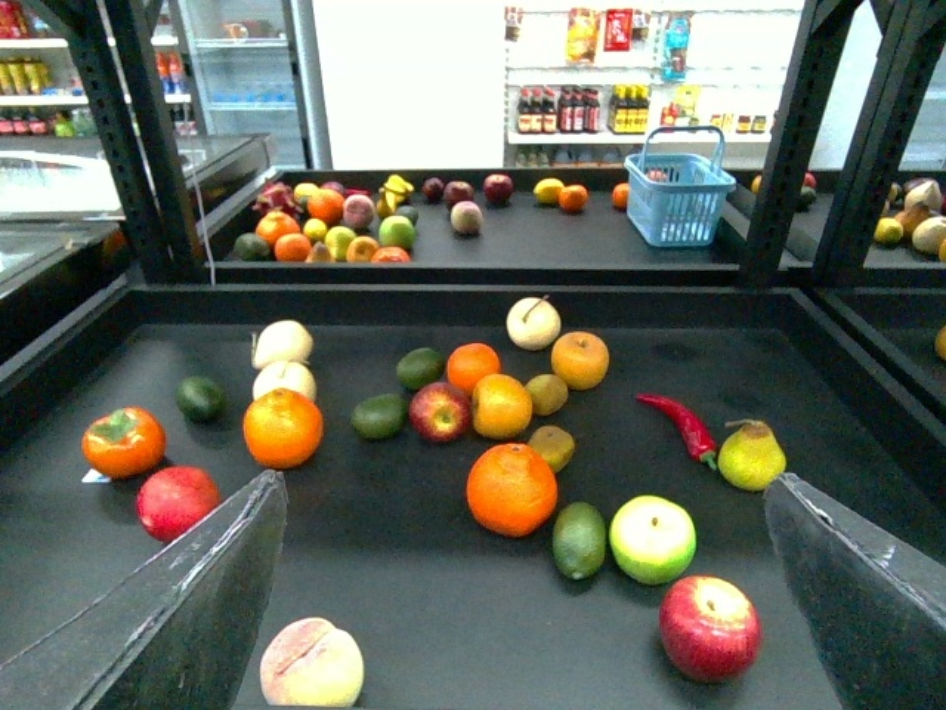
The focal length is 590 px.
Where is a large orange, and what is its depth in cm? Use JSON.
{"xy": [510, 484], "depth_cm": 61.4}
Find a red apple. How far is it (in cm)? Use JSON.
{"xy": [711, 627], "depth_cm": 48.2}
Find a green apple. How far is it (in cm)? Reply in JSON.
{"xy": [652, 533], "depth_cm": 58.1}
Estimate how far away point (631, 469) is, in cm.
73.3
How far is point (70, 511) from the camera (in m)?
0.69
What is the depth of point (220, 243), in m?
1.39
